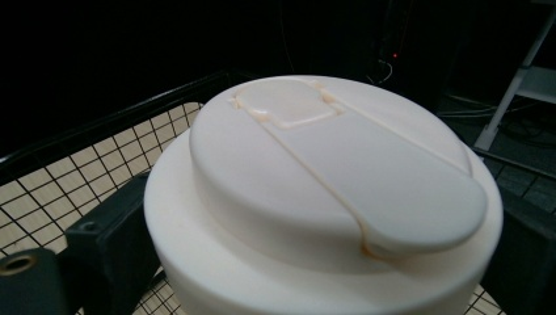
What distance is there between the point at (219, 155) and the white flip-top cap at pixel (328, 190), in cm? 2.5
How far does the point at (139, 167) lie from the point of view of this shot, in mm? 400
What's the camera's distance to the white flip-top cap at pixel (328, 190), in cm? 5.7
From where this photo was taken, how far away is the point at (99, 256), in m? 0.061
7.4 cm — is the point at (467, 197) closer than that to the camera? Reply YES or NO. YES
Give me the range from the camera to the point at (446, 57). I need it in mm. 1289
